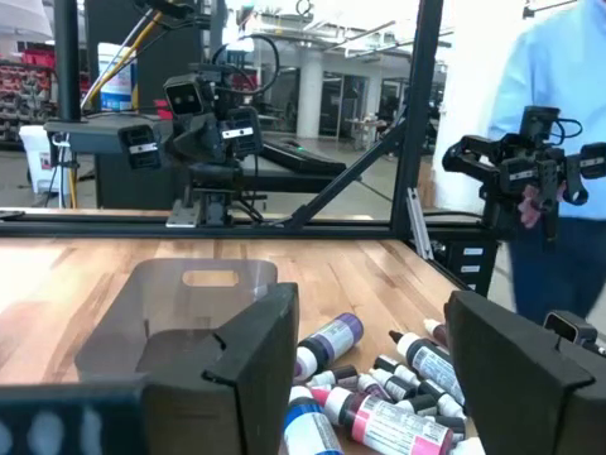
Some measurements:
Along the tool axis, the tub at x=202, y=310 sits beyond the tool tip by 27 cm.
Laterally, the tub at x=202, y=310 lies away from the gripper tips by 15 cm to the left.
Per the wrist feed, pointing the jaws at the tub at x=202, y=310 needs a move down.
